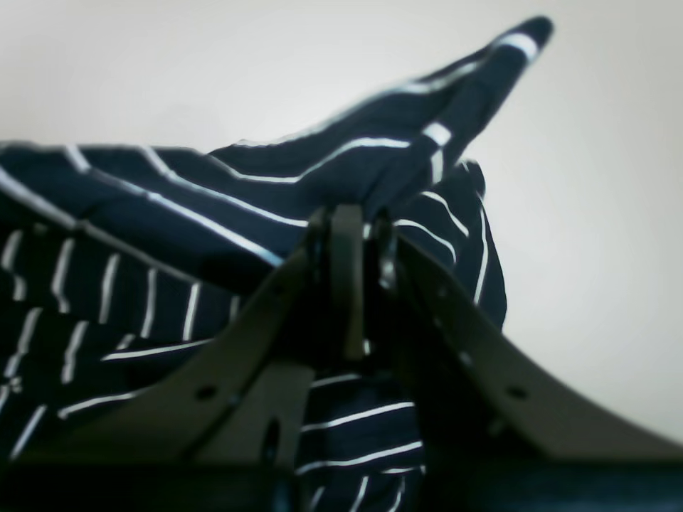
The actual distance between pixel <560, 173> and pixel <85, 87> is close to 320 millimetres.
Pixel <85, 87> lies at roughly 256 millimetres from the camera.
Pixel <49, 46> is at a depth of 254 millimetres.
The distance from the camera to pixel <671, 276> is 282 millimetres.
